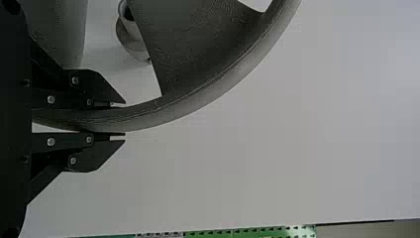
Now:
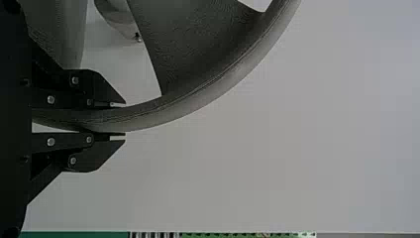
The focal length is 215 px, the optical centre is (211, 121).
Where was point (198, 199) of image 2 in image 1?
[210, 200]
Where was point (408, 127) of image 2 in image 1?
[387, 126]
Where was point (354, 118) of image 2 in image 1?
[340, 121]
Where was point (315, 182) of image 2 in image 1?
[311, 179]
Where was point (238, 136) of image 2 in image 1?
[241, 142]
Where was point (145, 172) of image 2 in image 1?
[161, 178]
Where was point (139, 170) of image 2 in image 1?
[156, 176]
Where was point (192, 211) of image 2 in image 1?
[205, 211]
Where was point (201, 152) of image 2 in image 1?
[210, 157]
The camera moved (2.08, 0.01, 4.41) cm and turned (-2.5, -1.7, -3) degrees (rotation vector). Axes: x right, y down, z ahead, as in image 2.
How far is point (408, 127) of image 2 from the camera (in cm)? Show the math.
Match in image 1: (387, 126)
Lens distortion: small
With the camera's turn undone = (387, 126) rotated by (2.5, 1.7, 3) degrees = (397, 126)
Disparity in x = 397 − 408 = -11 px
Pixels from centre = 397 − 211 = 186 px
Depth = (focal length × move right − pixels from centre × move ahead) / disparity = (215 × 2.08 − 186 × 4.41) / (-11) = (447.2 − 820.26) / (-11) = -373.06 / (-11) = 33.9 cm
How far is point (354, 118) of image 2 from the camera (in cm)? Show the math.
Match in image 1: (340, 121)
Lens distortion: small
With the camera's turn undone = (340, 121) rotated by (2.5, 1.7, 3) degrees = (349, 119)
Disparity in x = 349 − 354 = -5 px, too small to triangulate
Depth by eye ≈ 33.5 cm
